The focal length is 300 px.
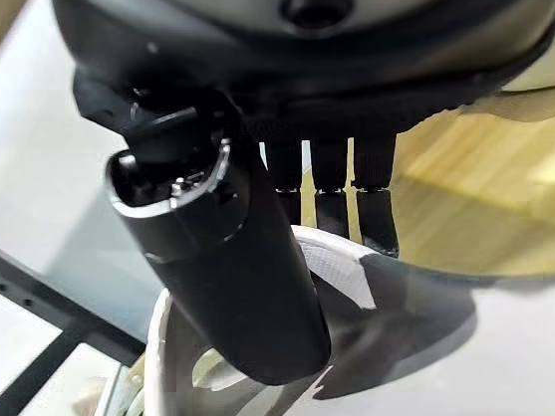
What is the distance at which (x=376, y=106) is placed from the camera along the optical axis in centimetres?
6.1

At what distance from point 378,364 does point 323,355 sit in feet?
0.093

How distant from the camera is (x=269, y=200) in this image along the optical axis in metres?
0.062

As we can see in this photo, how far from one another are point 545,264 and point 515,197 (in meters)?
0.052

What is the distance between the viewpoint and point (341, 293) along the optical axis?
11.1 cm

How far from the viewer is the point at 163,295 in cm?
10.2

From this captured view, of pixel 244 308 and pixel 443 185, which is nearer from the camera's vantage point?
pixel 244 308

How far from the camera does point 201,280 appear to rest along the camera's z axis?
0.202 ft

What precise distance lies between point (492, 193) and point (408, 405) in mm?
168

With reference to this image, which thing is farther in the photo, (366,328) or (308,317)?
(366,328)

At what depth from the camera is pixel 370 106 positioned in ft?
0.199

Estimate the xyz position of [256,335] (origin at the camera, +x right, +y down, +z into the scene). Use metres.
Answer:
(-0.005, 0.031, 0.073)

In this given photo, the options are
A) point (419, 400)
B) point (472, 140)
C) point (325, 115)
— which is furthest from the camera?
point (472, 140)

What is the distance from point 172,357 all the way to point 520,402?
10.8 cm

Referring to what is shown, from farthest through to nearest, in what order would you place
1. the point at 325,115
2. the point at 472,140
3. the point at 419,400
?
the point at 472,140 → the point at 419,400 → the point at 325,115

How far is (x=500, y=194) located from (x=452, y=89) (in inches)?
7.19

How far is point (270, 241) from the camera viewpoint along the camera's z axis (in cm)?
6.3

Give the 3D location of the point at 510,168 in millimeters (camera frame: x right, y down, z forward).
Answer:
(155, -26, 194)

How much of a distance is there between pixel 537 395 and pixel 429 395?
30 millimetres

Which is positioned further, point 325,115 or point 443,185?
point 443,185

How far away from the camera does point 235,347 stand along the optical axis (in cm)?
7.4

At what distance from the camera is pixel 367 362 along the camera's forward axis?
0.328ft

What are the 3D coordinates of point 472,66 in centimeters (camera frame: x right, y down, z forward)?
(3.5, -2.5, 5.2)
